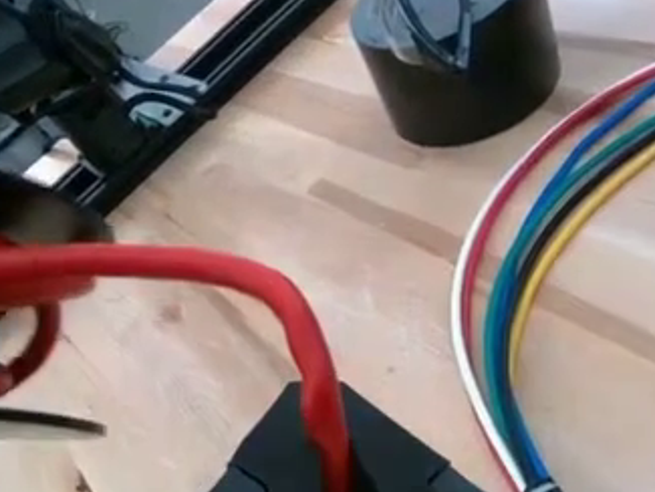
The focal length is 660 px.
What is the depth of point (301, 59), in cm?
54.4
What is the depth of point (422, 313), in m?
0.330
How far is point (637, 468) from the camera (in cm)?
24.1
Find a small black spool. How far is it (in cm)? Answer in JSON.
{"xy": [458, 101], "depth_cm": 36.3}
